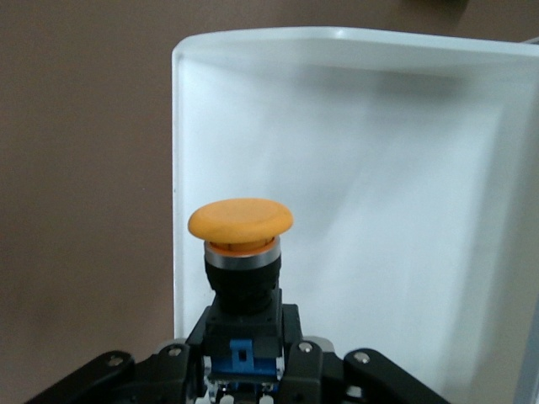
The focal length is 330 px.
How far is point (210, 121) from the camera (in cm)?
20.8
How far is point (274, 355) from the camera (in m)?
0.114
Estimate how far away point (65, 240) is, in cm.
41.8
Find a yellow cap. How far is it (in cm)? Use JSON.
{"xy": [240, 223], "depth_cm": 11.6}
